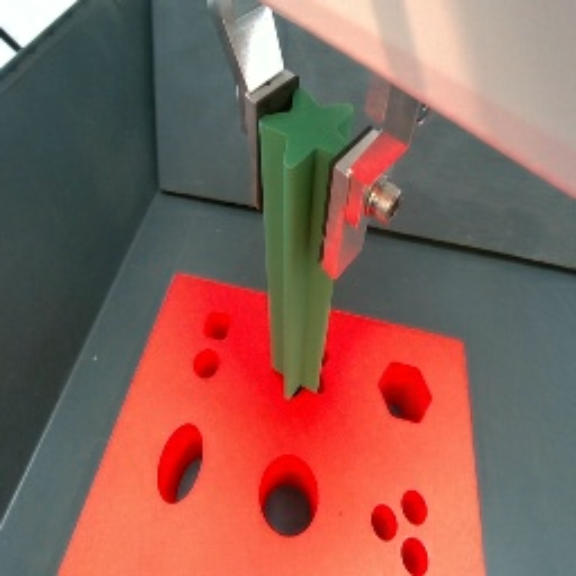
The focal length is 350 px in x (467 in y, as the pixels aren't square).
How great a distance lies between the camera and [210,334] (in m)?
0.28

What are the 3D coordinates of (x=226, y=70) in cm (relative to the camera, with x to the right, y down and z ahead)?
(-5.9, -17.5, 37.3)

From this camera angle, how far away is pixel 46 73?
0.27 m

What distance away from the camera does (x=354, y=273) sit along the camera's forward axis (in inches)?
13.99

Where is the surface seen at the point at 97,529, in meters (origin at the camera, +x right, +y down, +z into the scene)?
(-0.104, 0.102, 0.198)

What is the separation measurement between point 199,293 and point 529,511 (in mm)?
273

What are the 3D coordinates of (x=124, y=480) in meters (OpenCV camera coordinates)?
(-0.095, 0.086, 0.212)

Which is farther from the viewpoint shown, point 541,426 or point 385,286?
point 385,286

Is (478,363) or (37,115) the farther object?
(478,363)

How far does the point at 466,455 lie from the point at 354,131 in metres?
0.25

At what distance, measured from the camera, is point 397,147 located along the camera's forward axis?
11.1 cm

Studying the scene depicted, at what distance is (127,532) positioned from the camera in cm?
19.8

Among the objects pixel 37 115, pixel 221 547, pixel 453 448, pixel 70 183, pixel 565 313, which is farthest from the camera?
pixel 565 313

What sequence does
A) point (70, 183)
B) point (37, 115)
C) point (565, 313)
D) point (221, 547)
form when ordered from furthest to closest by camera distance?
1. point (565, 313)
2. point (70, 183)
3. point (37, 115)
4. point (221, 547)

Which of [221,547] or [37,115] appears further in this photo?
[37,115]

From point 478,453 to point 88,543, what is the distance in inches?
10.70

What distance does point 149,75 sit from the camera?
1.266 ft

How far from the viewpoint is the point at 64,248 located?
0.961 ft

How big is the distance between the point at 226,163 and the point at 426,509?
0.31m

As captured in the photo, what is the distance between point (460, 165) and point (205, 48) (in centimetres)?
27.9

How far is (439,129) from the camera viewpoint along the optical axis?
13.78 inches

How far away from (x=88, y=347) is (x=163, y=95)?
21.6 cm

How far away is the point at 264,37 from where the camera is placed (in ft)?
0.40
